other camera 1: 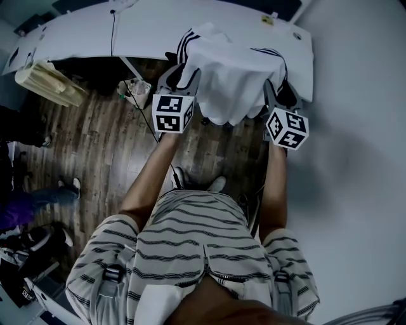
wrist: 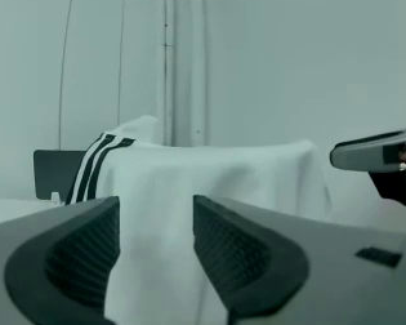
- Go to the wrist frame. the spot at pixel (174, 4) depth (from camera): 87.4 centimeters
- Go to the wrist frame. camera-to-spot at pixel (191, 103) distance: 105.1 centimeters
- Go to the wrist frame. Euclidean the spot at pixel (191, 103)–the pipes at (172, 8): 57.6 centimeters
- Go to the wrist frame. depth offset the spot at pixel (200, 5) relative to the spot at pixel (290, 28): 16.8 centimeters
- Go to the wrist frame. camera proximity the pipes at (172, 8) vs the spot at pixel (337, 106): The spot at pixel (337, 106)
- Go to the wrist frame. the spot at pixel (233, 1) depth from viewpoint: 99.4 centimeters
